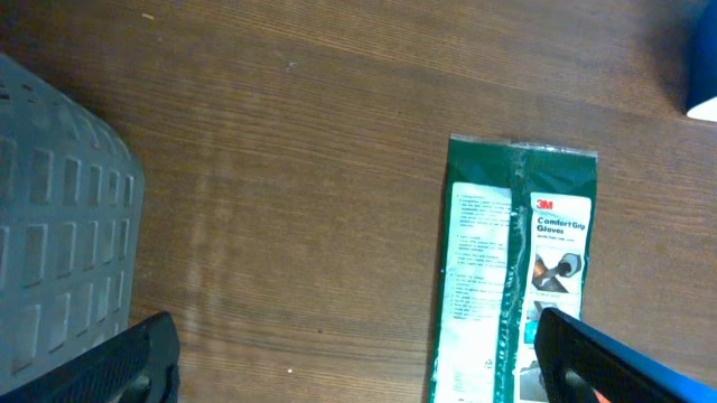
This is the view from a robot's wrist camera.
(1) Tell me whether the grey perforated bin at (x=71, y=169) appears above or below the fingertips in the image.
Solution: In the image, the grey perforated bin at (x=71, y=169) is above the fingertips.
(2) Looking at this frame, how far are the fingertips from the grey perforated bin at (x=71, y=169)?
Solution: That's about 19.6 centimeters.
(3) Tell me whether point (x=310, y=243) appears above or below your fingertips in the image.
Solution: In the image, point (x=310, y=243) is above the fingertips.
